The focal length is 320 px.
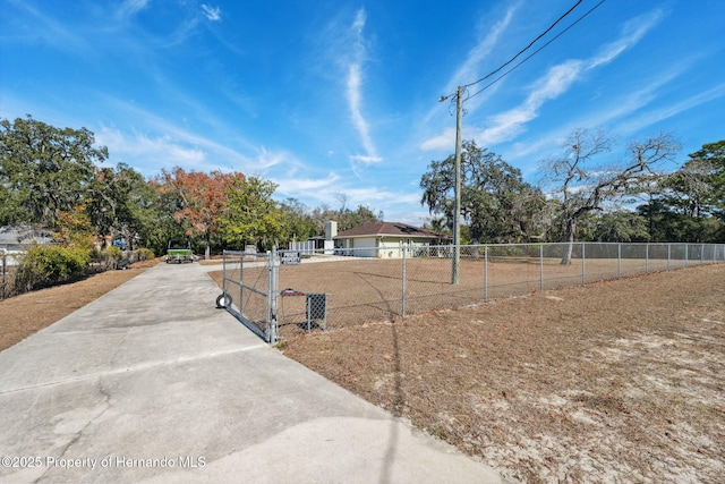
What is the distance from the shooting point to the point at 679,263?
19.5 m

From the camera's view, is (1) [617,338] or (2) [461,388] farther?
(1) [617,338]

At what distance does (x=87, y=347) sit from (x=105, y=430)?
330 centimetres

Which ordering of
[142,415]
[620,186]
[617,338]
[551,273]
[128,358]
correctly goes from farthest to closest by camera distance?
1. [620,186]
2. [551,273]
3. [617,338]
4. [128,358]
5. [142,415]

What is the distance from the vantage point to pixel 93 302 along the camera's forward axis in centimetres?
961

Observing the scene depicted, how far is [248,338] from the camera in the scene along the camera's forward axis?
5.89 metres

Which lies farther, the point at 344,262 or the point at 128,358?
the point at 344,262

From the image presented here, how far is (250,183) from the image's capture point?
32094 mm

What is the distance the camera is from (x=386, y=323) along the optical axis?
6.79 metres

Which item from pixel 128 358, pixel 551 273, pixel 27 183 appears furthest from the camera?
pixel 27 183

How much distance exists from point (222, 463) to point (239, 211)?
3189 centimetres

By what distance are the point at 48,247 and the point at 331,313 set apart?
44.3 feet

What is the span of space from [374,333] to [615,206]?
80.7ft

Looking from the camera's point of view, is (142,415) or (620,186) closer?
(142,415)

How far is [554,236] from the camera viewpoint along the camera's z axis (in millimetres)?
29109

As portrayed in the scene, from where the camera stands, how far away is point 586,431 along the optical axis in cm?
286

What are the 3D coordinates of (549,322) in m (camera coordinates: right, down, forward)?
(3.98, 1.71, 6.80)

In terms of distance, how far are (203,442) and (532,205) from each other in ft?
89.4

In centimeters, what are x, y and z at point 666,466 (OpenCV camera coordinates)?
(227, 168, 239)

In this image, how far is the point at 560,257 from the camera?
24375mm

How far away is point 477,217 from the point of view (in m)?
29.9

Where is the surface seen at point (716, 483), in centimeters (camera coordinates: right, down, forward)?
(247, 168, 223)

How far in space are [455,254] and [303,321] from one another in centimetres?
689
